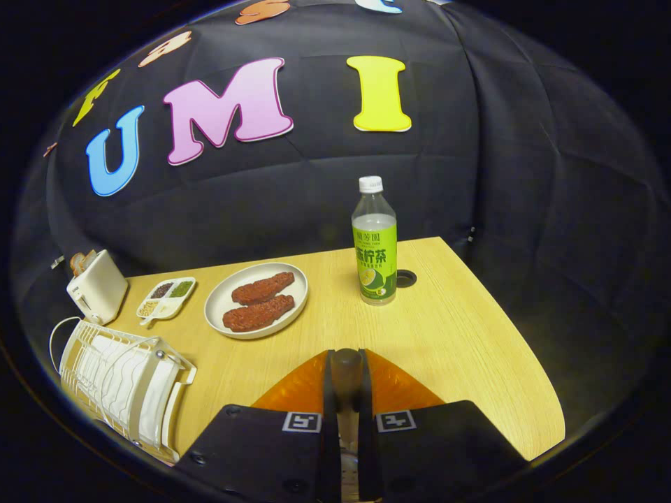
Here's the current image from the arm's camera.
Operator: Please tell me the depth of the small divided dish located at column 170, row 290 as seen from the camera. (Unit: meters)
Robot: 0.423 meters
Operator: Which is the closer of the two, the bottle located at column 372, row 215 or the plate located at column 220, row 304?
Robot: the bottle
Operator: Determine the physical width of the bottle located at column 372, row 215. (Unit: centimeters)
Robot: 5.7 centimeters
